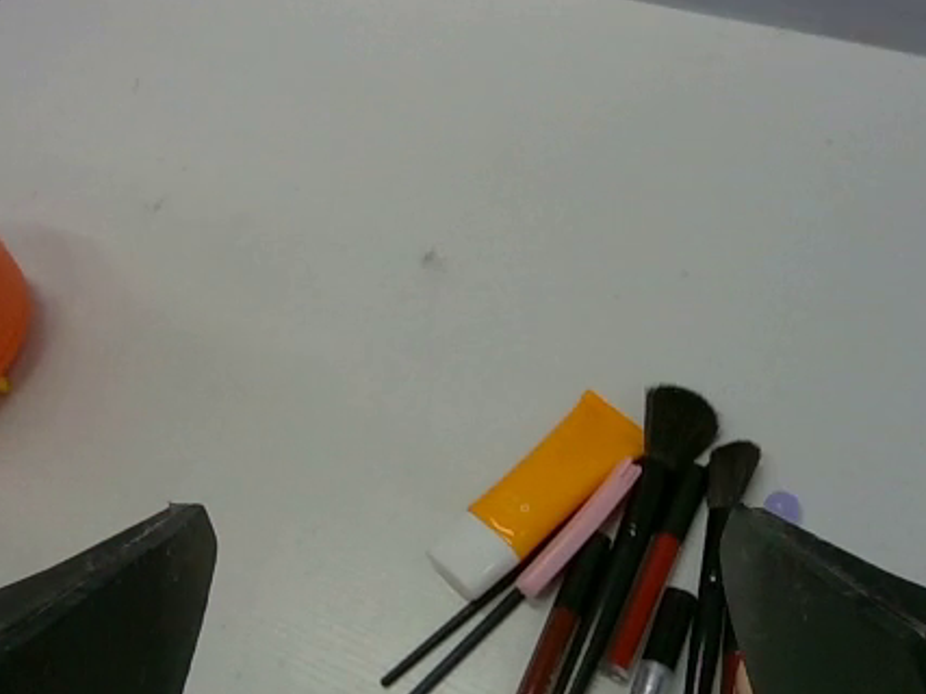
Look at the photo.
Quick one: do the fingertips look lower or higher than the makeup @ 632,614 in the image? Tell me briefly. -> In the image, the fingertips appear higher than the makeup @ 632,614.
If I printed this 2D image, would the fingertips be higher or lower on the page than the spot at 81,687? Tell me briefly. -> In the 2D image, the fingertips appear higher than the spot at 81,687.
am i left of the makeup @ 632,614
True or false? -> True.
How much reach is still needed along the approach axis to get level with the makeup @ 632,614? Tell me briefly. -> 8.8 centimeters forward.
